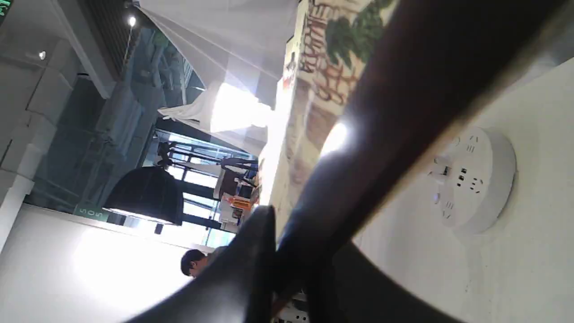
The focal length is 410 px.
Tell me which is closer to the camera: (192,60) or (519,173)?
(519,173)

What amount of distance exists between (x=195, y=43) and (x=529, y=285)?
1997 millimetres

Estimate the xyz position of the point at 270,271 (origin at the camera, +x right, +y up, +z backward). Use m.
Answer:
(-0.004, -0.031, -0.094)

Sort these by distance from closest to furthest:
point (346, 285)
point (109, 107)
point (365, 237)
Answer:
1. point (346, 285)
2. point (365, 237)
3. point (109, 107)

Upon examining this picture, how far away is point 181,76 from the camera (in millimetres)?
5735

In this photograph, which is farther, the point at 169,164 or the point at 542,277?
the point at 169,164

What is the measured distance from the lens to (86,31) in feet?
13.16

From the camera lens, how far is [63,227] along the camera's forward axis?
13.031 feet

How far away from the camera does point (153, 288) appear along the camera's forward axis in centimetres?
383.3

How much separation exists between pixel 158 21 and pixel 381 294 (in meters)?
2.20

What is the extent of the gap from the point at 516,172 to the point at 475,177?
0.05 m

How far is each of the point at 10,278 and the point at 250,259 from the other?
14.825 feet

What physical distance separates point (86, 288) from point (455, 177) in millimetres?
4024

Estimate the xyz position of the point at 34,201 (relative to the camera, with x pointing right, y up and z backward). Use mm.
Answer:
(-2656, -666, -4241)

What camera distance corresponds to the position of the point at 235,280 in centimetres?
7.4

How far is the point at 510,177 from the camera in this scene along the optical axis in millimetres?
480

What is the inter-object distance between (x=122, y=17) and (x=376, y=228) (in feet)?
15.16

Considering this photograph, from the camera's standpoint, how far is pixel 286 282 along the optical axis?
9.4cm

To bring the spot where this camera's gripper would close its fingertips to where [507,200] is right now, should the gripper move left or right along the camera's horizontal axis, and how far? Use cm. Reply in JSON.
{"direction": "right", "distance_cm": 25.8}

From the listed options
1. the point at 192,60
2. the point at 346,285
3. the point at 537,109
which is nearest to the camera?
the point at 346,285

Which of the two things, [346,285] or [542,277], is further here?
[542,277]

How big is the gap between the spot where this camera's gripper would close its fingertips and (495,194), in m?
0.43

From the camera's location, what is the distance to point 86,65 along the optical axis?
436.9 centimetres

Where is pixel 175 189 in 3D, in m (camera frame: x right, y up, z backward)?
(-1.144, -0.525, -4.063)

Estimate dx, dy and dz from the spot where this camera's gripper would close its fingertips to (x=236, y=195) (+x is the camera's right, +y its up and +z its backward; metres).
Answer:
(-0.459, -0.470, -3.373)

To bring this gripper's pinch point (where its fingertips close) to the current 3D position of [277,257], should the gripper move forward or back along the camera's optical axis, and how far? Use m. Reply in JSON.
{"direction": "back", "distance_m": 0.026}

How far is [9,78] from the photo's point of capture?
12.812 feet
